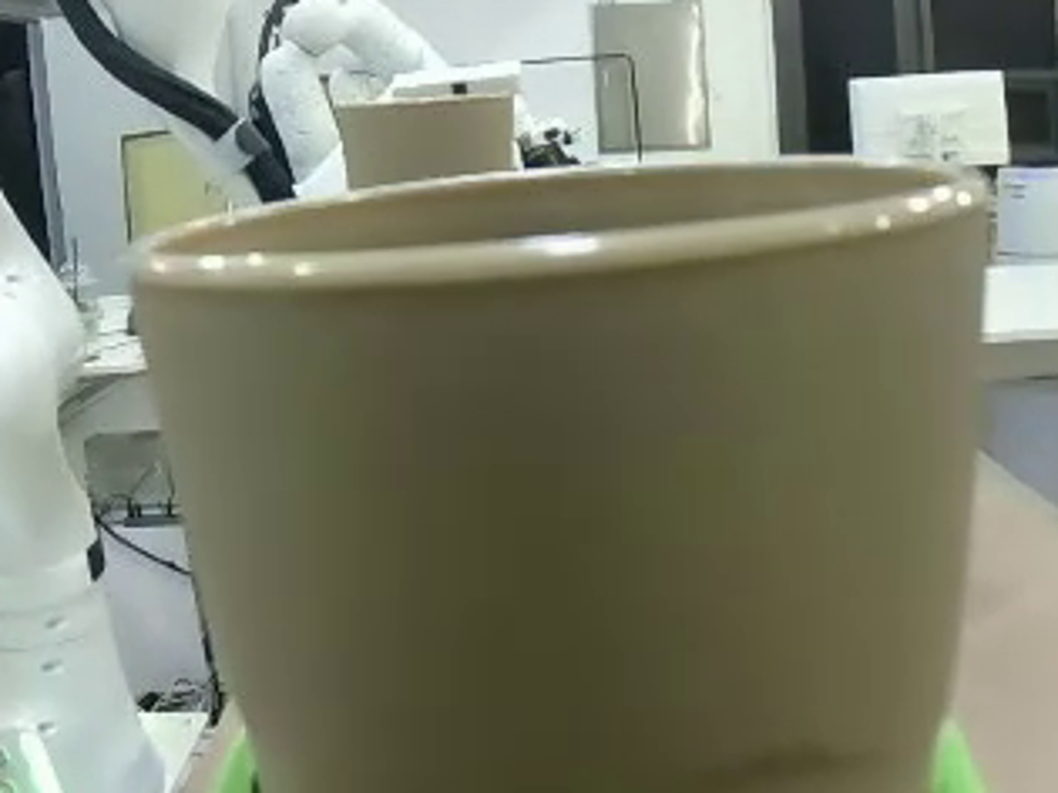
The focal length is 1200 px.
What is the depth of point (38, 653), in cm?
78.6
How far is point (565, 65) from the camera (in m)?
5.627
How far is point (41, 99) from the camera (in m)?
5.443
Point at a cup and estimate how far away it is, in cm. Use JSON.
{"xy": [569, 465], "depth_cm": 7.8}
